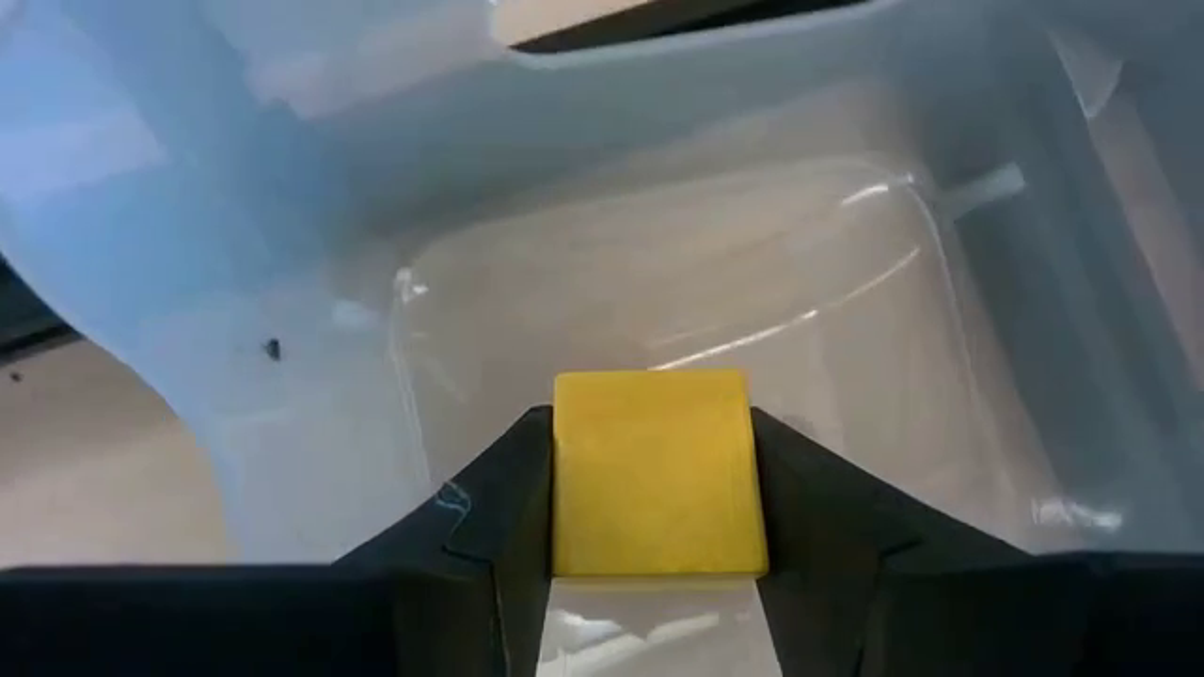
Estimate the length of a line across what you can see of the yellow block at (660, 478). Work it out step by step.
Physical size ≈ 2.8 cm
Endpoints: (660, 371), (660, 574)
Apparent size = 574 - 371 = 203 px
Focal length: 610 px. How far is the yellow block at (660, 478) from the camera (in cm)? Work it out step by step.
Distance from the camera = focal length · physical size / apparent size = 610 · 2.8 / 203 = 8.4 cm
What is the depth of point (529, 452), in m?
0.085
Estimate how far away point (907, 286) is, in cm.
13.8
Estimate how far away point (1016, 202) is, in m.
0.138
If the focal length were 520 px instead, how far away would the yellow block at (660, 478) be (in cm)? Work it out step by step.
Distance from the camera = focal length · physical size / apparent size = 520 · 2.8 / 203 = 7.2 cm
